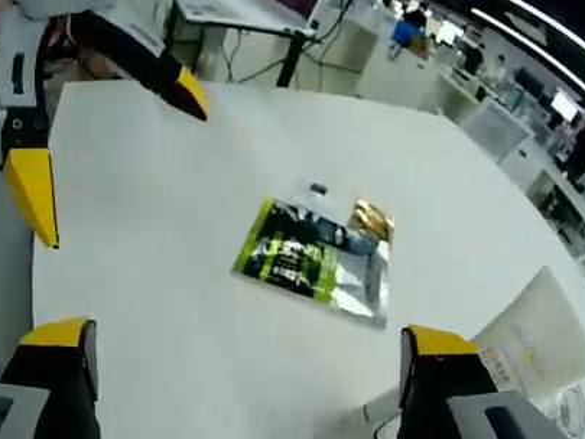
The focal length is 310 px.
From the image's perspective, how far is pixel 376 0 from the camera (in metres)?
3.900

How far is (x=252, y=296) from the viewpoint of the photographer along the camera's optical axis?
0.848 ft

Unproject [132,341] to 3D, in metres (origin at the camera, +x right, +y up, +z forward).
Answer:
(-0.114, -0.094, 0.191)

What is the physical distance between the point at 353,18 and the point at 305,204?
3.497 meters

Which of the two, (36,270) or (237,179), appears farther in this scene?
(237,179)

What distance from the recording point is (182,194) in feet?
1.008

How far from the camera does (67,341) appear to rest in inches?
2.89

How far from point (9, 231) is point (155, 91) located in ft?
0.624

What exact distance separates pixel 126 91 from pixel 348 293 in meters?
0.430

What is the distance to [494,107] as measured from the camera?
1355mm

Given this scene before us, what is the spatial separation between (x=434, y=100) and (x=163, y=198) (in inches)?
104.64

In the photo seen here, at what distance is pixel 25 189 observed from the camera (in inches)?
3.81

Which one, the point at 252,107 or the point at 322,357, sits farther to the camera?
the point at 252,107

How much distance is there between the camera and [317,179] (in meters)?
0.414

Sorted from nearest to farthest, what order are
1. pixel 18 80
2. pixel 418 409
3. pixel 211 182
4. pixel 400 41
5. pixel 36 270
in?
pixel 418 409, pixel 18 80, pixel 36 270, pixel 211 182, pixel 400 41

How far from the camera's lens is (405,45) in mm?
2480

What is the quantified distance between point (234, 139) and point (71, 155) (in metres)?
0.220

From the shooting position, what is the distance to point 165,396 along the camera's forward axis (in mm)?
175

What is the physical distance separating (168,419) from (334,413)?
12.6 centimetres

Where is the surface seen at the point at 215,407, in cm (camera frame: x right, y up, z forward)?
(-4.9, -13.6, 18.4)

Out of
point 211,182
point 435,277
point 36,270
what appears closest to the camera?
point 36,270

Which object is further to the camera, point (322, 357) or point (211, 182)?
point (211, 182)

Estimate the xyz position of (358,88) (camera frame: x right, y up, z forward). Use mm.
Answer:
(735, 1352, 2978)
